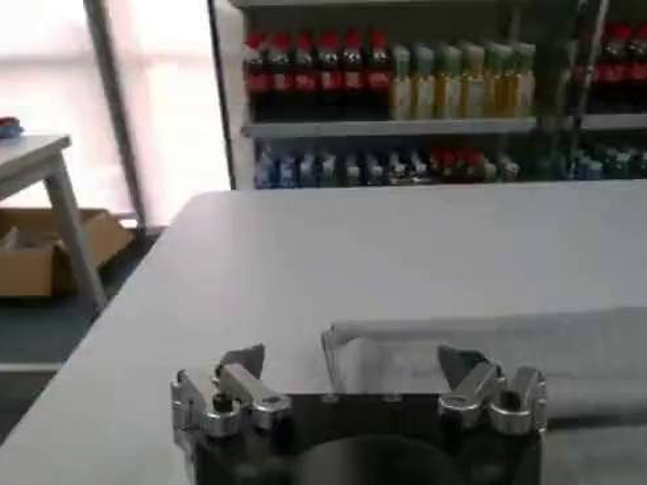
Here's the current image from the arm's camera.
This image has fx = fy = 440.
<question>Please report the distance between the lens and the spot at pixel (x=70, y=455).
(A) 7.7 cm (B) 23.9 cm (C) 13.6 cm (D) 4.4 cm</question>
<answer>(B) 23.9 cm</answer>
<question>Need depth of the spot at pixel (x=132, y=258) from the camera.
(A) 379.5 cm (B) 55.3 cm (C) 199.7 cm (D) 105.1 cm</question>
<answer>(C) 199.7 cm</answer>
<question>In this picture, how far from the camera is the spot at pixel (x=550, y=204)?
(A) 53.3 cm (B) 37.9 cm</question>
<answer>(A) 53.3 cm</answer>
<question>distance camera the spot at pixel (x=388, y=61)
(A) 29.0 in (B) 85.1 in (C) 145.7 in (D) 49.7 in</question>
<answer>(D) 49.7 in</answer>
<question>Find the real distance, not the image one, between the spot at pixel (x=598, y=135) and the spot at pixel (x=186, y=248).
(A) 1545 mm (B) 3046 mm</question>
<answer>(A) 1545 mm</answer>
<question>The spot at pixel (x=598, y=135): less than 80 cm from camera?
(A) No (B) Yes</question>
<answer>(A) No</answer>
